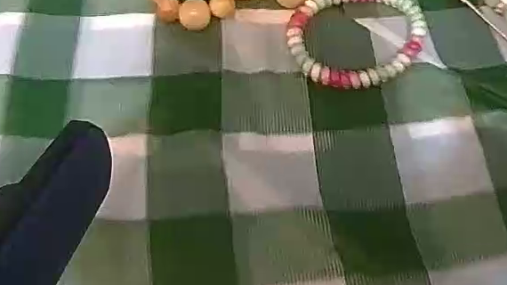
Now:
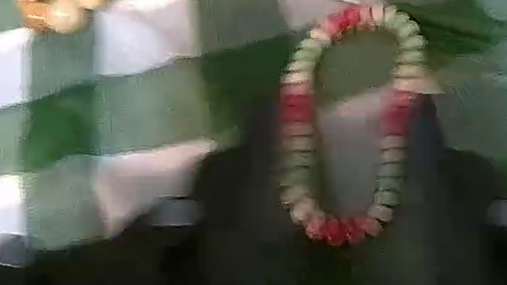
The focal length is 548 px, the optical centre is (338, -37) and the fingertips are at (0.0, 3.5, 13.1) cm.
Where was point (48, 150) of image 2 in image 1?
[173, 120]
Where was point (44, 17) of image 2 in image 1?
[176, 11]
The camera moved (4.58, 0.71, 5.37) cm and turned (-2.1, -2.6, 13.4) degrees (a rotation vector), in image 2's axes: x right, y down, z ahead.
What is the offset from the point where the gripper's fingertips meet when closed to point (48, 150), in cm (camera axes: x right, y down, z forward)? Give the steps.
Match in image 1: (173, 120)
Lens distortion: too large to triangulate
Estimated depth ≈ 13.1 cm
Right of the camera ≈ -8.1 cm
Down from the camera ≈ 5.2 cm
From the fingertips = (right, down, depth) - fingertips = (-8.1, 5.2, 13.1) - (0.0, 3.5, 13.1) = (-8.1, 1.7, 0.0) cm
Is that point where the fingertips would close? no
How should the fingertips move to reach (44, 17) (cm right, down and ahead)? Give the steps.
Match in image 1: (176, 11)
Lens distortion: too large to triangulate
Estimated depth ≈ 15.9 cm
Right of the camera ≈ -9.6 cm
Down from the camera ≈ 1.7 cm
From the fingertips = (right, down, depth) - fingertips = (-9.6, 1.7, 15.9) - (0.0, 3.5, 13.1) = (-9.6, -1.8, 2.8) cm
Is that point where the fingertips would close? no
